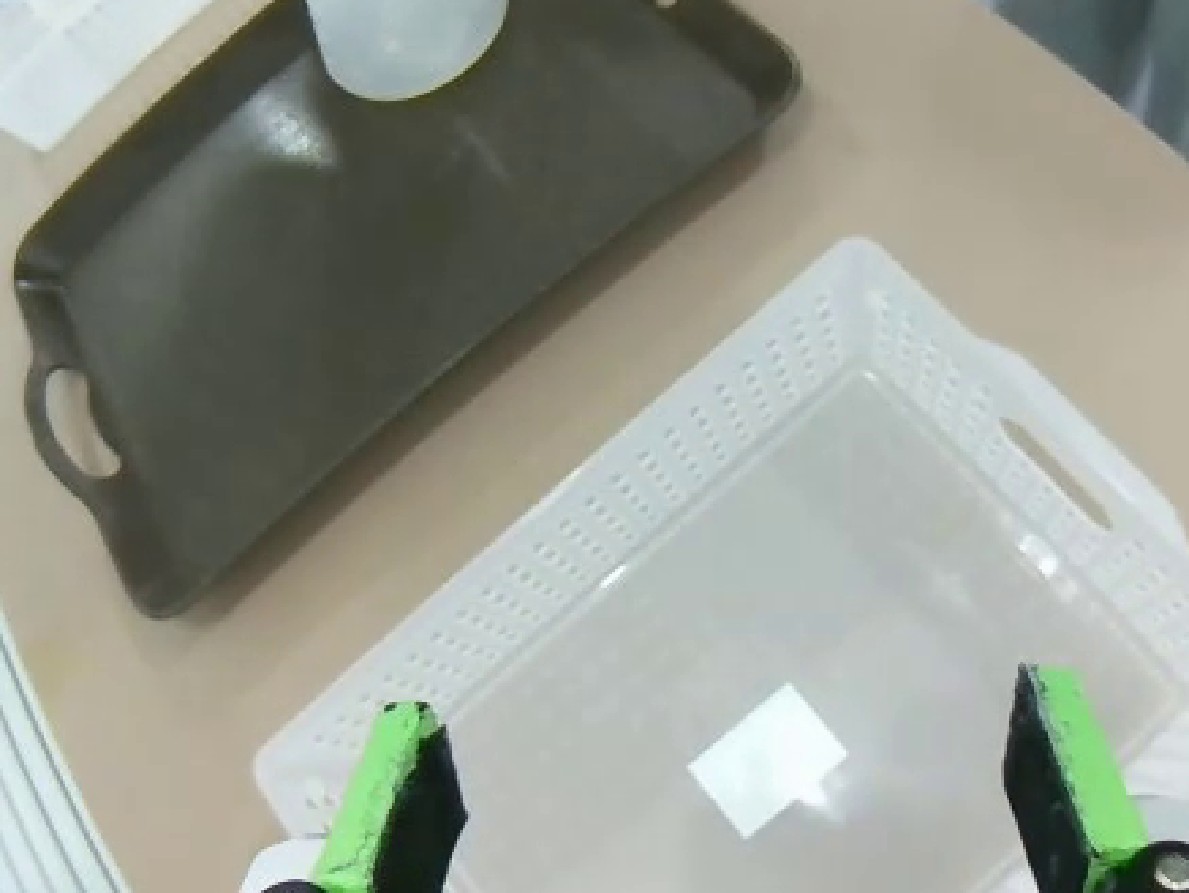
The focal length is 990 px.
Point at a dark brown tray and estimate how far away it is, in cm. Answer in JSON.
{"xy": [287, 254], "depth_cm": 46.3}
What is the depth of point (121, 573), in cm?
40.0
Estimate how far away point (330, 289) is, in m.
0.451
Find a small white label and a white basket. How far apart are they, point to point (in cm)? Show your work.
Small white label: at (771, 766), depth: about 36.3 cm
White basket: at (855, 390), depth: about 39.7 cm
Gap in the image plane: about 14.9 cm
Depth gap = 39.7 - 36.3 = 3.4 cm
Distance = sqrt(gap in the image plane^2 + depth gap^2) = sqrt(14.9^2 + 3.4^2) = 15.3 cm
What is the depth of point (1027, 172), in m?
0.414
